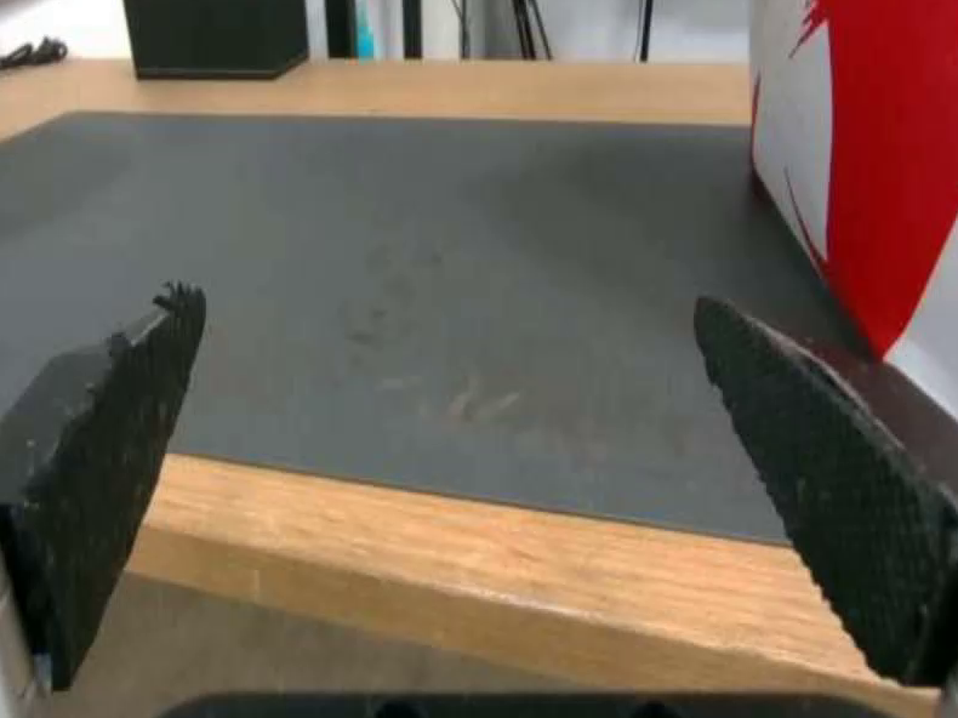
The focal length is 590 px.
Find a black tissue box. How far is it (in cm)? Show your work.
Pixel: (198, 24)
Edge pixels: (129, 27), (306, 20)
Apparent size = sqrt((306 - 129)^2 + (27 - 20)^2) = 177 px
True size: about 22.6 cm
Distance = focal length * true size / apparent size = 590 * 22.6 / 177 = 75.3 cm
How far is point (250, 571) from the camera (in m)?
0.216
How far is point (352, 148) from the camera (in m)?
0.515
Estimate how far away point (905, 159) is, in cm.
20.7
